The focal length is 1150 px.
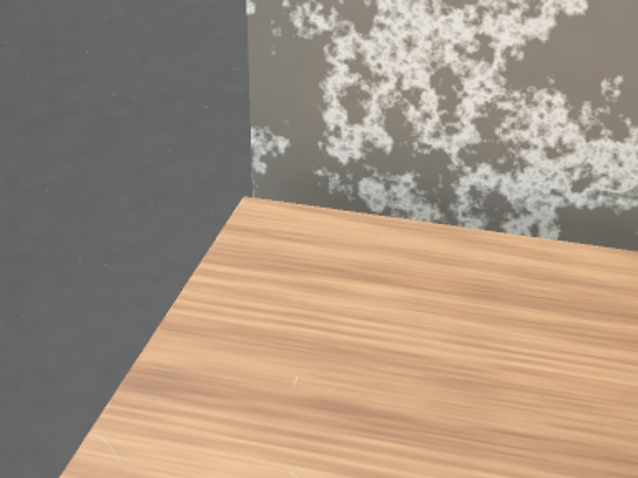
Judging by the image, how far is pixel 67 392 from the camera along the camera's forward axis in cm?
189.9

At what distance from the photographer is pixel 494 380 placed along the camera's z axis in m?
0.489

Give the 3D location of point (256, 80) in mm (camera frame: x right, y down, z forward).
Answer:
(-34, -88, 639)

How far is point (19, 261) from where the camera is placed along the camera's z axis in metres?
2.233

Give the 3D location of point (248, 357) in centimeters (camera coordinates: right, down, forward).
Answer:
(-3.1, 5.2, 50.2)

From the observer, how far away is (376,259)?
570mm

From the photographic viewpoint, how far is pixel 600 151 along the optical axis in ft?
1.990

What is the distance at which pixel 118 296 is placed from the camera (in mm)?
2134

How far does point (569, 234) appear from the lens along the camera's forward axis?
63.7 centimetres

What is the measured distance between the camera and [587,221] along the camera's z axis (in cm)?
63.0

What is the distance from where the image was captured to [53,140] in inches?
105.01
